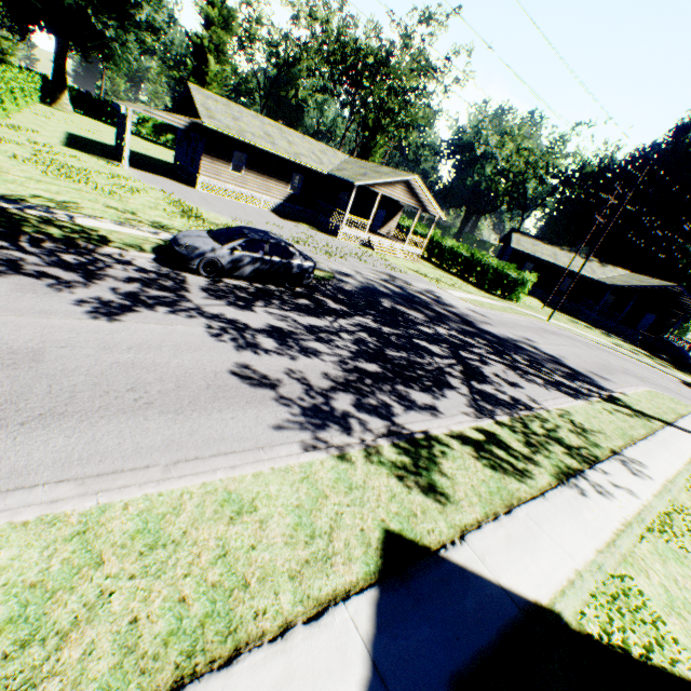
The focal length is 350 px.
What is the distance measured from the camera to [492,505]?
6.06 metres

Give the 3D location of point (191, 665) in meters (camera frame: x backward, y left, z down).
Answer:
(-2.94, 1.31, 2.73)

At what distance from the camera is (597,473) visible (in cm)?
843

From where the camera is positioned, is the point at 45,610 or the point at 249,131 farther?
the point at 249,131

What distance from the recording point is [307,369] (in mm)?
8195

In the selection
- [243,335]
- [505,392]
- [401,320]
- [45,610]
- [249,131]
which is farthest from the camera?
[249,131]

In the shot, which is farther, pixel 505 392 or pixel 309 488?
pixel 505 392

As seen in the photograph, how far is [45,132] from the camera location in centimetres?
2547

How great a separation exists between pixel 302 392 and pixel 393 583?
394cm

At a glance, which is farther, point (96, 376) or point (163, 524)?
point (96, 376)

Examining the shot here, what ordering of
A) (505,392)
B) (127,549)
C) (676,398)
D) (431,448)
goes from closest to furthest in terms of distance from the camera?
(127,549) → (431,448) → (505,392) → (676,398)

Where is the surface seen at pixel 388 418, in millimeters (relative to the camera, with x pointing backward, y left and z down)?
(-7582, -936, 1599)

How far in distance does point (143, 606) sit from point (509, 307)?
29286 mm

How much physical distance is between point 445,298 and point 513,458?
15.4 metres

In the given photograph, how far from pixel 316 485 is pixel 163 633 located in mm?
2420

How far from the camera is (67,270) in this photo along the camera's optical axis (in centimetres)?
843

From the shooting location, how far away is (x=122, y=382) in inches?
226

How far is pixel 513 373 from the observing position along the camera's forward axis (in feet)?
44.1

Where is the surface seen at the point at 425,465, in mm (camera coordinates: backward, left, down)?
(-6395, -1489, 2228)

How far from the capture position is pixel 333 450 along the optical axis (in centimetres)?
589

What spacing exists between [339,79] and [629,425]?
63626mm

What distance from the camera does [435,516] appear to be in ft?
17.6

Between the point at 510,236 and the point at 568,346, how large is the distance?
102 feet
